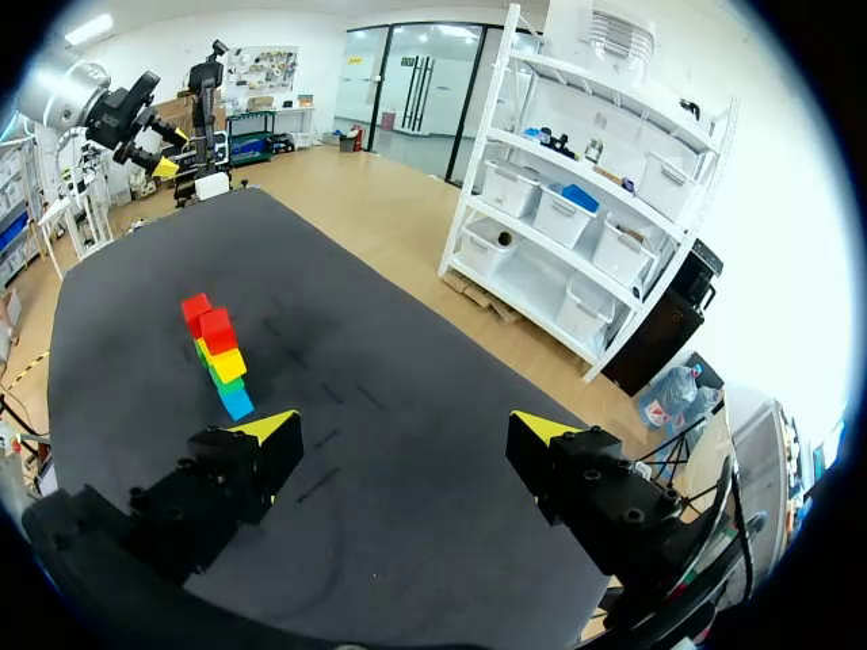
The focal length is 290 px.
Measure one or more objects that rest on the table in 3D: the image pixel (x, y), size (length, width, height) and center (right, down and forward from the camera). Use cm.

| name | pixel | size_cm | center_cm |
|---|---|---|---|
| blue cube | [237, 404] | [3.2, 1.8, 3.5] | [-21.3, 9.3, 25.5] |

